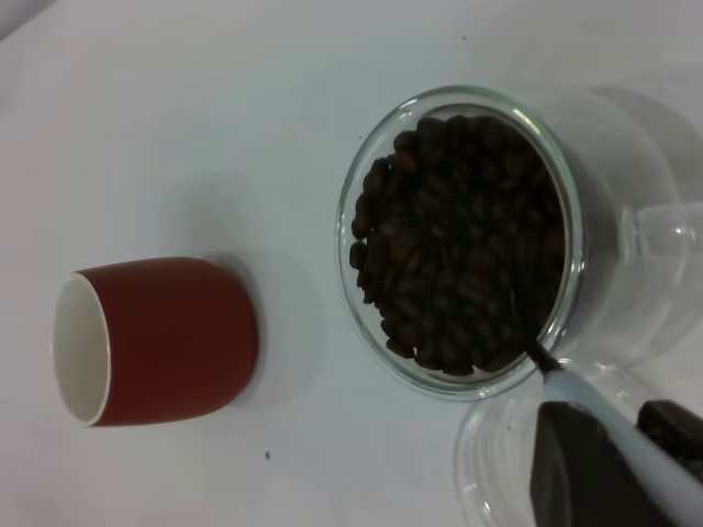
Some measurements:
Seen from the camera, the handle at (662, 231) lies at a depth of 8.6 in.
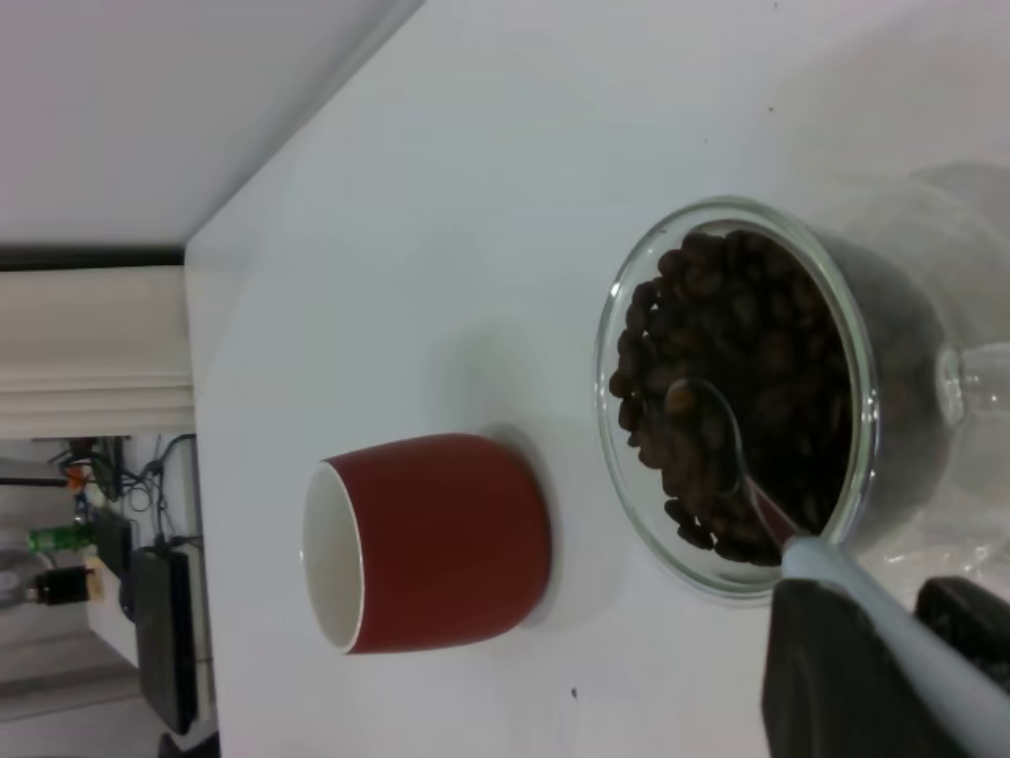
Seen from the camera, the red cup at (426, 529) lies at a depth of 14.8 in.
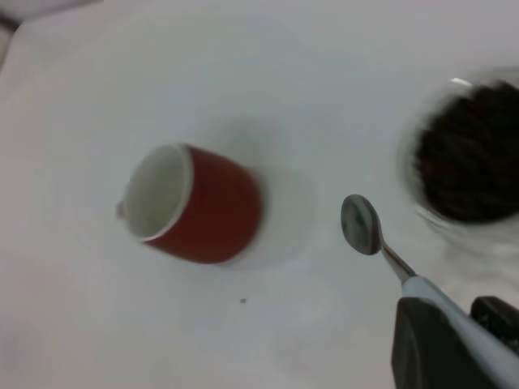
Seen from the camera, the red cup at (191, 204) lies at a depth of 13.9 in.
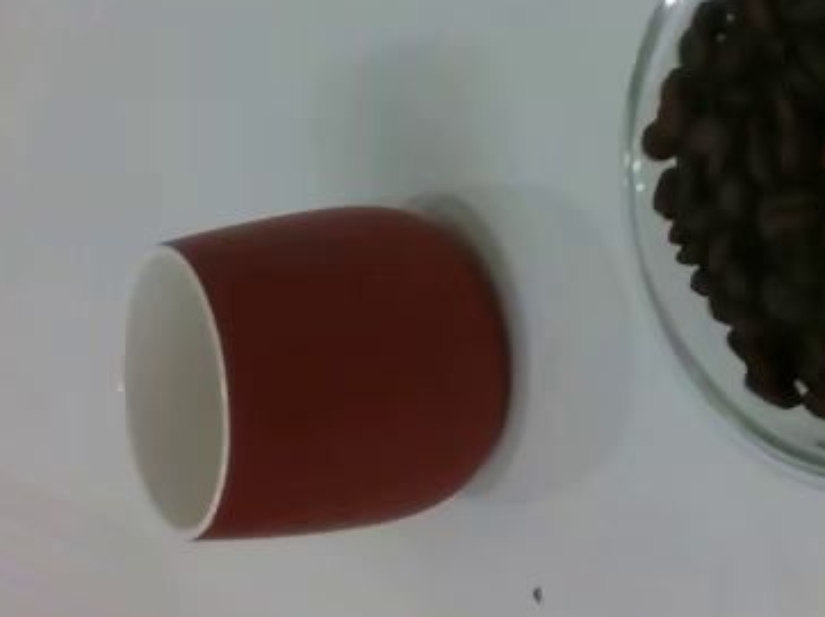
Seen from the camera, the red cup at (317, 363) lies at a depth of 14.0 in.
